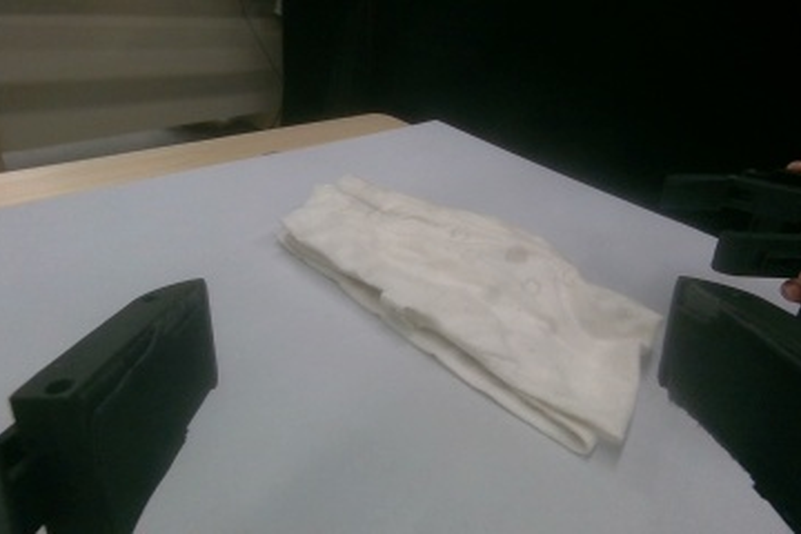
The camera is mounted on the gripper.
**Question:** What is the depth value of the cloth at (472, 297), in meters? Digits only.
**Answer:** 0.314

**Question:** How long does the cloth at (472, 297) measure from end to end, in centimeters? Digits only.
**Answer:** 25.9

